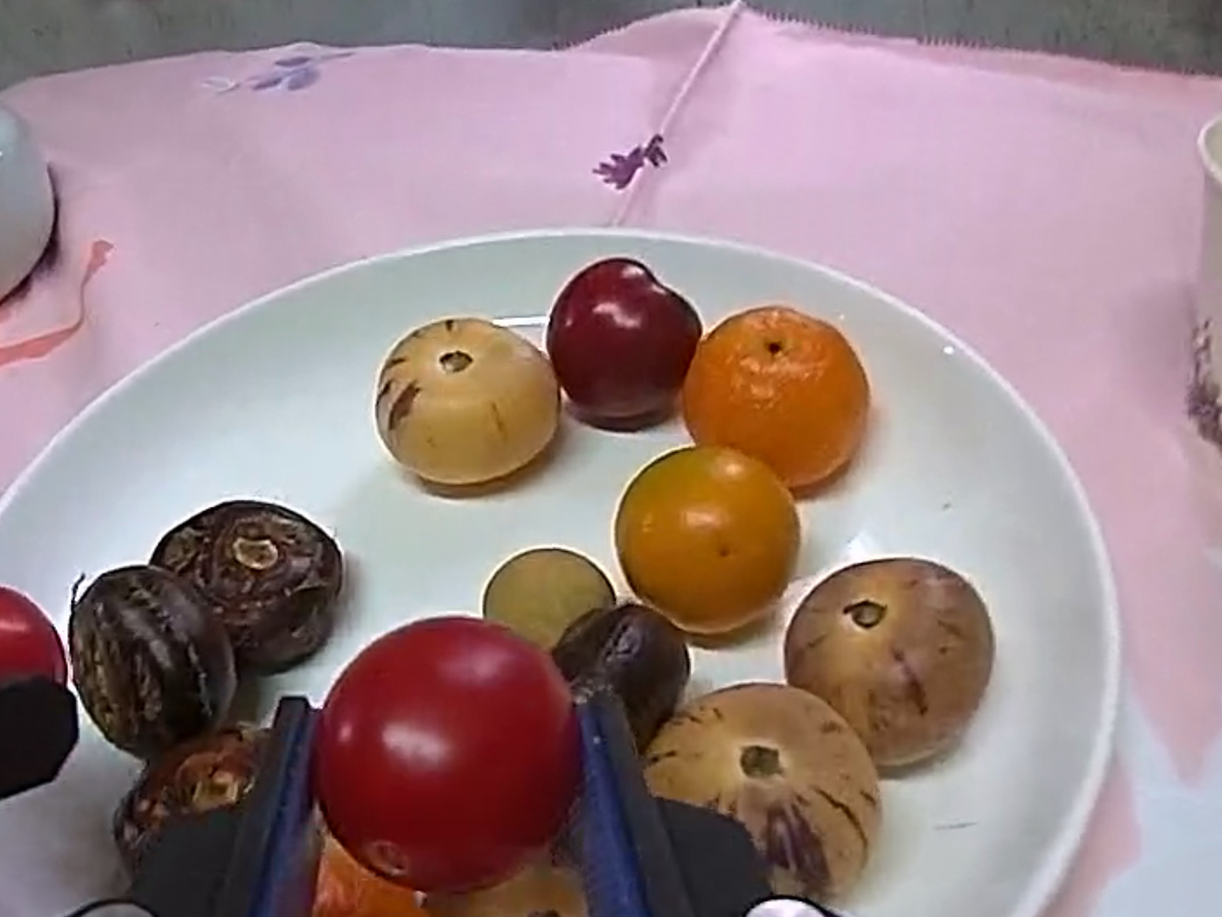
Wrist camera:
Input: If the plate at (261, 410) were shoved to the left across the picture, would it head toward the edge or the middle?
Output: The edge
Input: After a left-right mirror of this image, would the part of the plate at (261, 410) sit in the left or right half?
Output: Right
